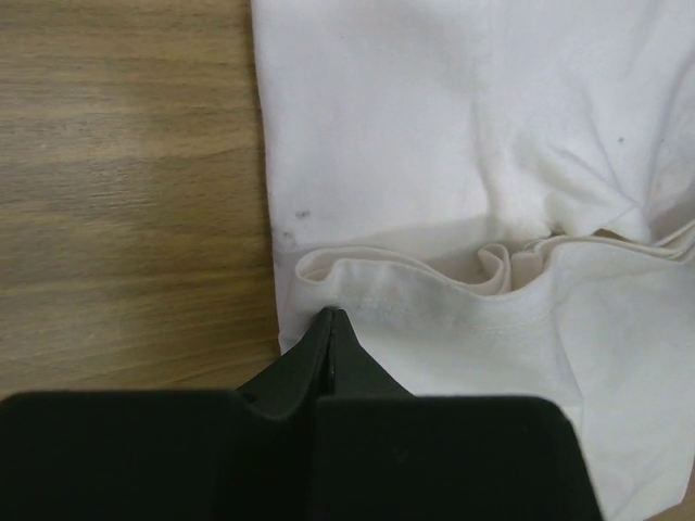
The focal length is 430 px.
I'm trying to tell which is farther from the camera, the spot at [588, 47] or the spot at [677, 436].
The spot at [677, 436]

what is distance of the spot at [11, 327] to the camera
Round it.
5 inches

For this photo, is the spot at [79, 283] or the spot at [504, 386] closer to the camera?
The spot at [79, 283]

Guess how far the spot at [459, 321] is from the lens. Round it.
6 inches

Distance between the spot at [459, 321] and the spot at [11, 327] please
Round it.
6 inches

